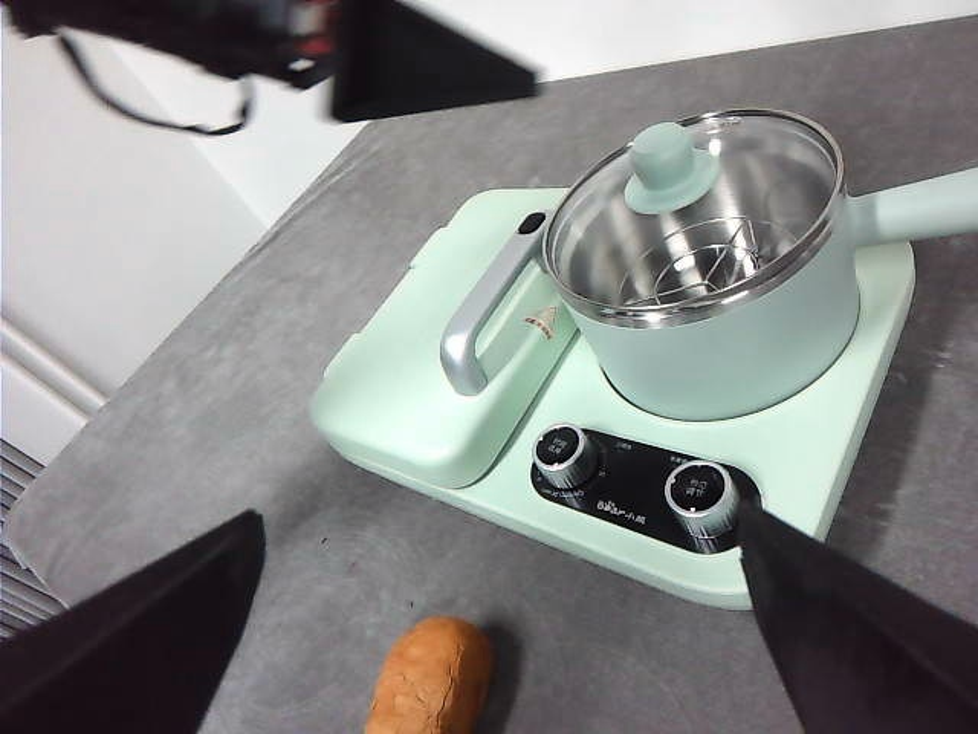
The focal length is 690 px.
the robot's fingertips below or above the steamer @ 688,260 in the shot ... below
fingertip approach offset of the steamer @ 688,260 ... 27.9 cm
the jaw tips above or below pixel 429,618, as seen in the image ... above
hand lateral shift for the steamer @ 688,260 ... right by 10.5 cm
